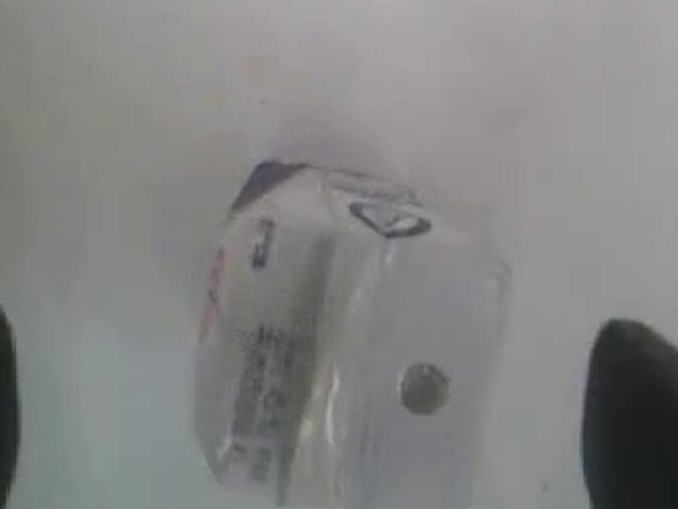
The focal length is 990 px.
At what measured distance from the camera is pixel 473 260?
155 mm

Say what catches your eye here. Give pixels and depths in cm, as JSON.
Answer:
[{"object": "carton", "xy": [351, 347], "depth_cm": 15.4}]

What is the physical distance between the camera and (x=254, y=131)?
0.258 metres

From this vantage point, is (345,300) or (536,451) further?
(536,451)

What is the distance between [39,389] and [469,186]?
12.4 centimetres

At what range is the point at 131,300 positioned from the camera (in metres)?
0.260

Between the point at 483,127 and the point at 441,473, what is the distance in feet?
0.409

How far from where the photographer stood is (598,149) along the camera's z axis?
0.266 m

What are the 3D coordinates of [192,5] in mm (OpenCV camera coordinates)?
(-38, -65, 253)

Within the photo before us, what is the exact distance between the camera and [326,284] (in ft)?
0.498

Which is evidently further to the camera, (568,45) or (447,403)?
(568,45)

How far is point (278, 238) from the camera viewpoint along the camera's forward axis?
15.1cm

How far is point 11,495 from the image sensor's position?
0.365ft

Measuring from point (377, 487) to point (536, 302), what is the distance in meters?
0.121

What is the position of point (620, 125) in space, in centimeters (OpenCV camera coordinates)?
(7.5, -3.4, 26.5)

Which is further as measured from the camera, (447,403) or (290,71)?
(290,71)

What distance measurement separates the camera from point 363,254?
0.151 meters

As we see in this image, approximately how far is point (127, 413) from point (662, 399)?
7.19 inches
